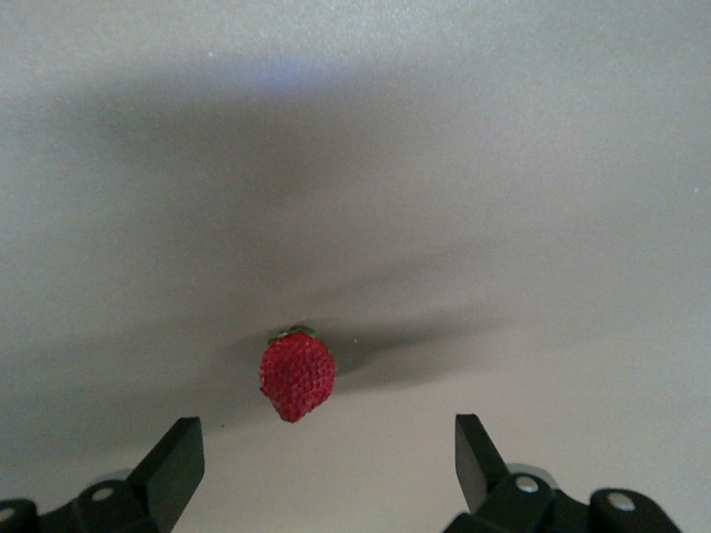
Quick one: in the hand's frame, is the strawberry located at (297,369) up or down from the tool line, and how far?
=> up: 2.0 centimeters
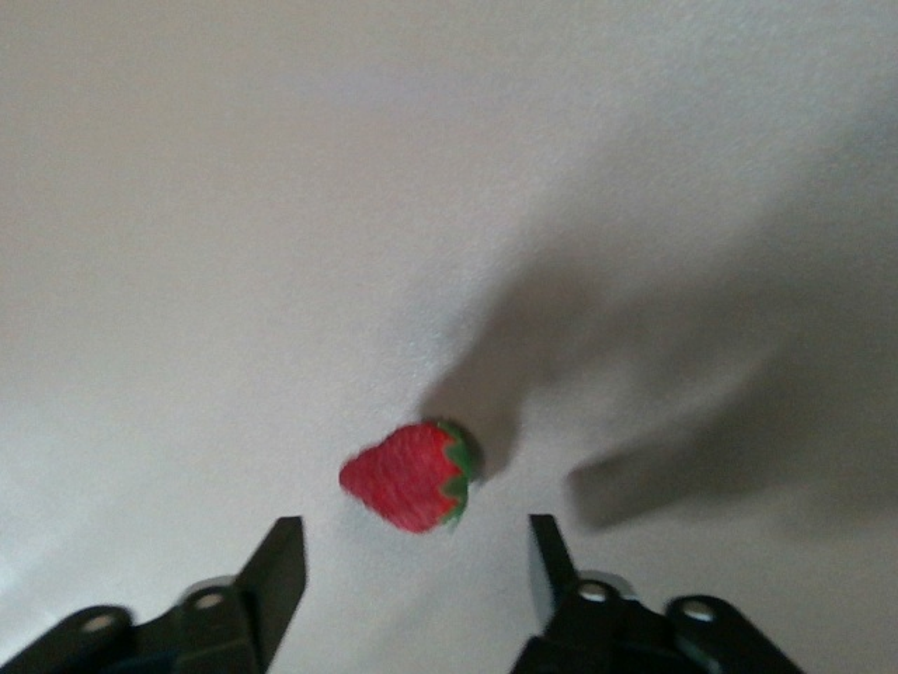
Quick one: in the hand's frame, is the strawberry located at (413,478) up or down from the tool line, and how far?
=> up: 1.9 centimeters
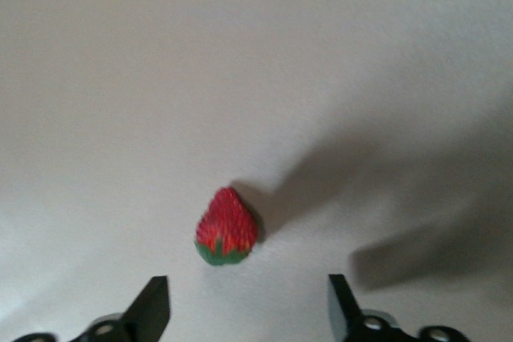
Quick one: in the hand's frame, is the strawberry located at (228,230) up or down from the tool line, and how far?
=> up: 2.8 centimeters
